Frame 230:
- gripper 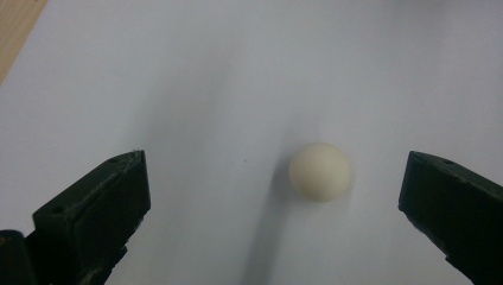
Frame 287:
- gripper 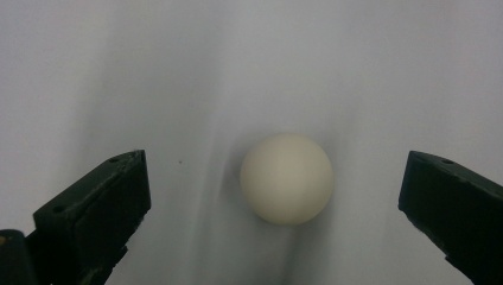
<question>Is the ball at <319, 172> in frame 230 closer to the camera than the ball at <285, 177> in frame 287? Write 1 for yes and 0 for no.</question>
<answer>0</answer>
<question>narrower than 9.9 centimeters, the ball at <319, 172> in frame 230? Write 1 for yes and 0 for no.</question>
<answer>1</answer>
